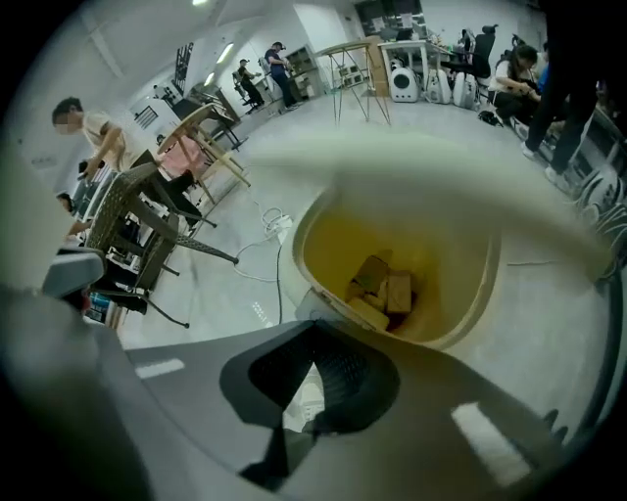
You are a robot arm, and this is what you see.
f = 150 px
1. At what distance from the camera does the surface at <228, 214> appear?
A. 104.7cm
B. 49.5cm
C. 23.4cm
A
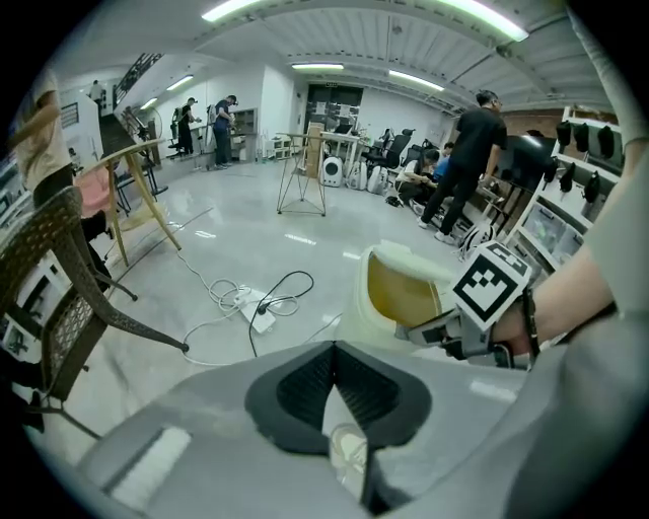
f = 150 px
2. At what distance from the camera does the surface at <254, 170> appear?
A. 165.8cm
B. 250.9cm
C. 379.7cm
B
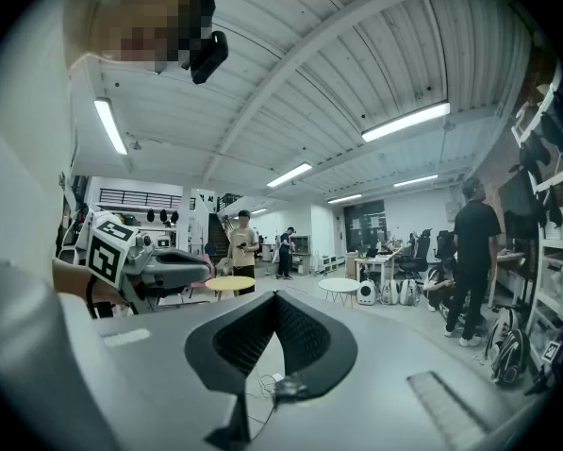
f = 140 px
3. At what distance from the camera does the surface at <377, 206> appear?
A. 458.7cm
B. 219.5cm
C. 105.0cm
A
